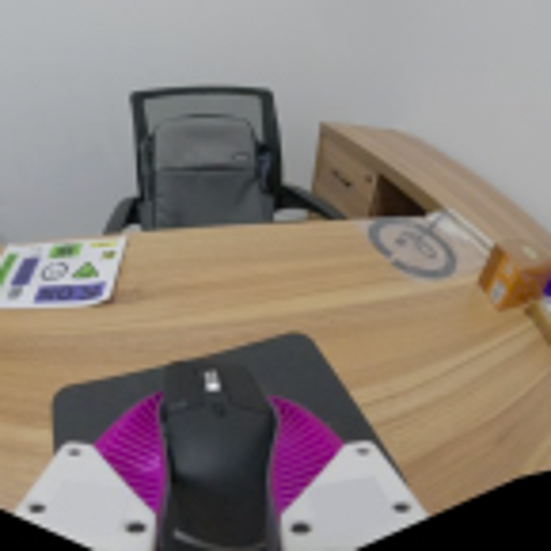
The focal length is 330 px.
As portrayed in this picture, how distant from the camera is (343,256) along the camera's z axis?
470 mm

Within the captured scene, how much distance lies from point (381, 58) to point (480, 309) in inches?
60.61

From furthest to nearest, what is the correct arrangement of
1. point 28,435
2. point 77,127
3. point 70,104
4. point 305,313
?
point 77,127
point 70,104
point 305,313
point 28,435

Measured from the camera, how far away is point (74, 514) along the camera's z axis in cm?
5.6

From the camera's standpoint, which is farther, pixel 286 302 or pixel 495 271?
pixel 495 271

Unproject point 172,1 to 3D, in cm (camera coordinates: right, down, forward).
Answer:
(-37.8, -117.0, 99.7)

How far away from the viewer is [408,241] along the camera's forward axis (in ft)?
1.73

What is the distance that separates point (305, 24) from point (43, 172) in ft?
4.74

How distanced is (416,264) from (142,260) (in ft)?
1.29

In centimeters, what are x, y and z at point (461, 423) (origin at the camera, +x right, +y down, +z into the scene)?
(19.3, 14.6, 26.9)

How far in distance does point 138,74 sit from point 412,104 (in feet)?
4.04

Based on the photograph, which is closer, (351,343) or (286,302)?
(351,343)

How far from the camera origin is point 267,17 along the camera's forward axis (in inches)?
45.41

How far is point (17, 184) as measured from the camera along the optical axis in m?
1.23

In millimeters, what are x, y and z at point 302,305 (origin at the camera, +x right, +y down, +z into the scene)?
(31, 34, 377)

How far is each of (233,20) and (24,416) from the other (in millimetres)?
1547

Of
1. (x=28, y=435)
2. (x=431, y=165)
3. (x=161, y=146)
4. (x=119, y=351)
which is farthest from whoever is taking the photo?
(x=431, y=165)

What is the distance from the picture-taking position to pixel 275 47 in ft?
4.12

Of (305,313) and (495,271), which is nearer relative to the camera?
(305,313)

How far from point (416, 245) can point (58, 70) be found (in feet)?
4.97

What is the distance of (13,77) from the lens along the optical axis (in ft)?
3.04

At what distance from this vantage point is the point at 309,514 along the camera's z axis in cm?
7.0

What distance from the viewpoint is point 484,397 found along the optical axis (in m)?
0.29
